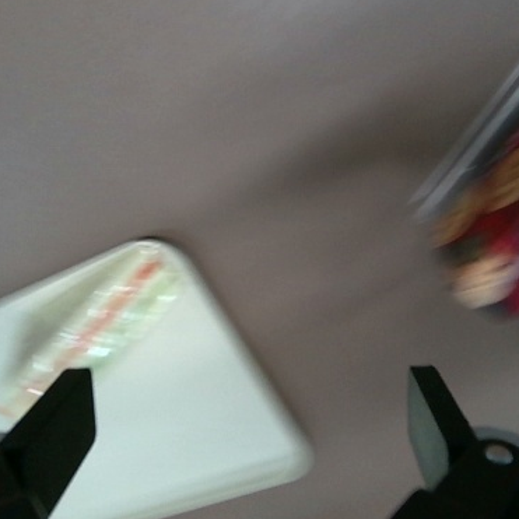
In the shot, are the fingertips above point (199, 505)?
Yes.

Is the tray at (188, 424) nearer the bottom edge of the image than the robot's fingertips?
Yes.

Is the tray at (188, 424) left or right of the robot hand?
Left, I think.

